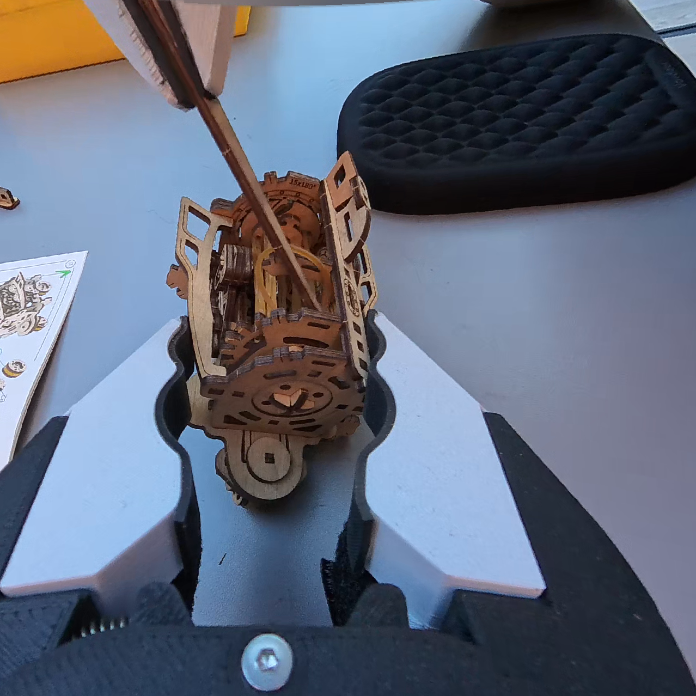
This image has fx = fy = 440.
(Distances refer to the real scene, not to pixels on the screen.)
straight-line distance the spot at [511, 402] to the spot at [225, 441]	0.11 meters.
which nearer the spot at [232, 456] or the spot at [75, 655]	The spot at [75, 655].
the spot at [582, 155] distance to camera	0.23 meters.
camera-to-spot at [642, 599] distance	0.07 meters.
